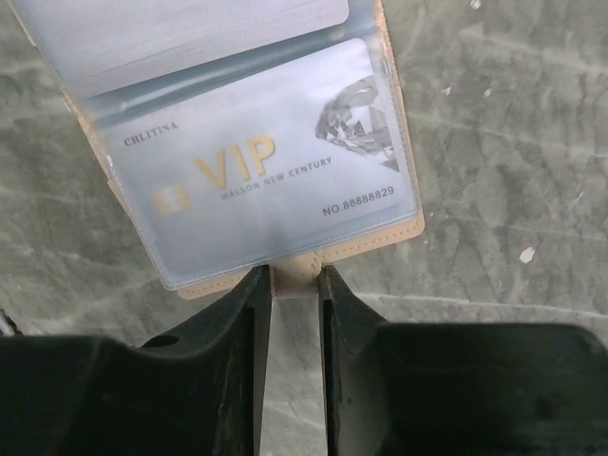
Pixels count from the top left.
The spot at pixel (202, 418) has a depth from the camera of 61 mm.
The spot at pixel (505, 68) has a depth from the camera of 128 mm.
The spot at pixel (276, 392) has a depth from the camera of 189 mm.
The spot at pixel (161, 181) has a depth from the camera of 121 mm.
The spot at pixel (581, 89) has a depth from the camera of 133 mm.
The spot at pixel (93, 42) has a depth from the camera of 106 mm.
